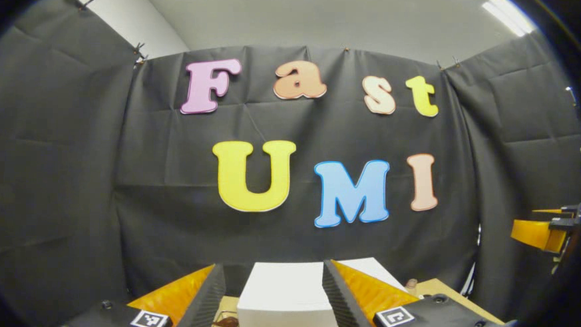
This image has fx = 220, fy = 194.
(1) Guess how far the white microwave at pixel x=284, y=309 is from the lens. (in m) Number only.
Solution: 0.378
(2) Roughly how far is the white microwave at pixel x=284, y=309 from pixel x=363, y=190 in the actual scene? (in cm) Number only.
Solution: 63.8
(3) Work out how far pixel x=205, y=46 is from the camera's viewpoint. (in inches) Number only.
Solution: 81.7
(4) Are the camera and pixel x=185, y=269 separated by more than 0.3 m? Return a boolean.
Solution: True
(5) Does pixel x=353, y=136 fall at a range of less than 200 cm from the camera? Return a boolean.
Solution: True
